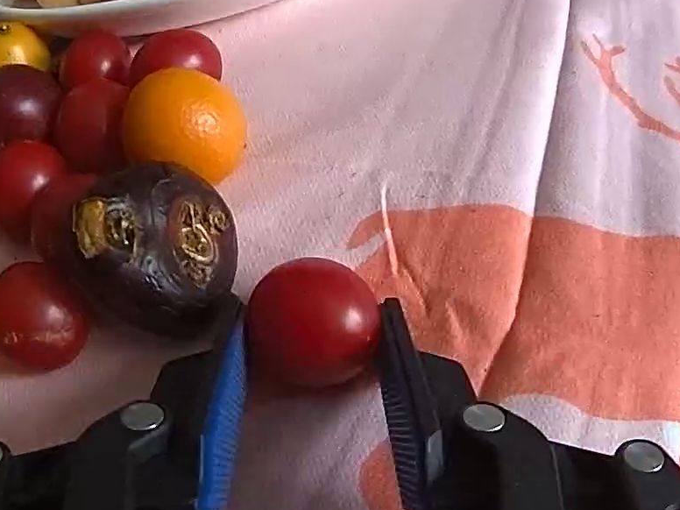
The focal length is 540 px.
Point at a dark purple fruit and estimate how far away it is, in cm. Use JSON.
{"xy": [154, 244], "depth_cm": 11.6}
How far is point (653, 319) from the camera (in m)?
0.117
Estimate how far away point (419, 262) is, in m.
0.138
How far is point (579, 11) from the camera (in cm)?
20.3
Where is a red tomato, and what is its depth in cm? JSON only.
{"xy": [313, 322], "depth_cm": 10.6}
